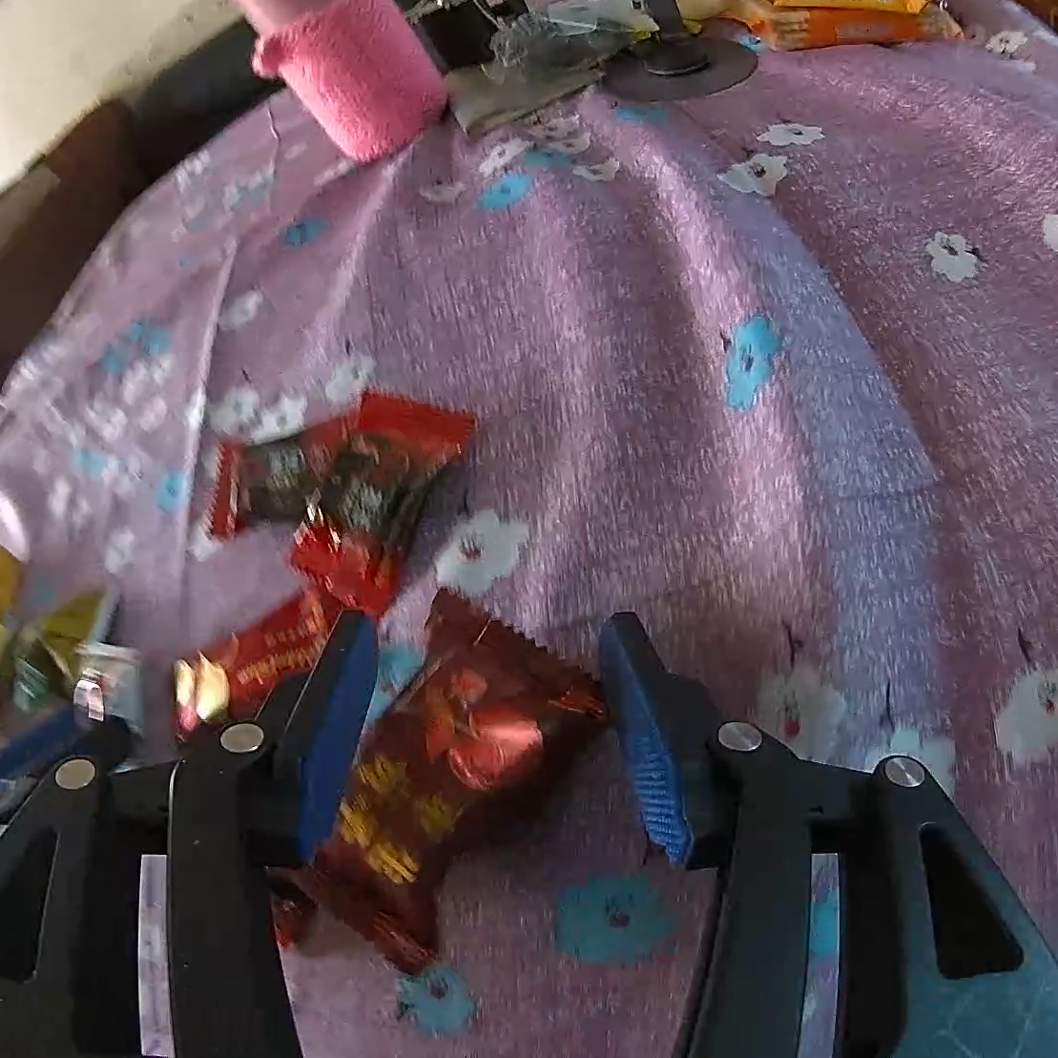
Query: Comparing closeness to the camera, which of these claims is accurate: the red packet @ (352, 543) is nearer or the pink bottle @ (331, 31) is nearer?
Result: The red packet is nearer.
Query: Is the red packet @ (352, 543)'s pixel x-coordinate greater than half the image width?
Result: No.
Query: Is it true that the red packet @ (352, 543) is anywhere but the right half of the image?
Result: Yes.
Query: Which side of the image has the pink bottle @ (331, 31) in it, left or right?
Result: Left.
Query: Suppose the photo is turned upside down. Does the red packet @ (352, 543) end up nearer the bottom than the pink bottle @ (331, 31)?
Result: No.
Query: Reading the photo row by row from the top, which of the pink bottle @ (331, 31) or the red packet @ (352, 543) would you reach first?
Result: The pink bottle.
